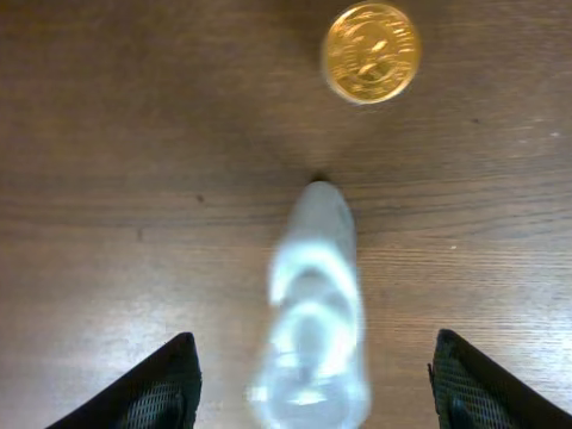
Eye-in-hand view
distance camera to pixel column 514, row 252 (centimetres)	22
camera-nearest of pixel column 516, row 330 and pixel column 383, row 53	pixel column 383, row 53
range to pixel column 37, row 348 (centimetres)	30
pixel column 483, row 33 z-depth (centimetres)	19
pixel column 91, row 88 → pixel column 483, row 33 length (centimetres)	22
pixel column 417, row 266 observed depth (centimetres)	23
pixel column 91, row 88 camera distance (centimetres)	24
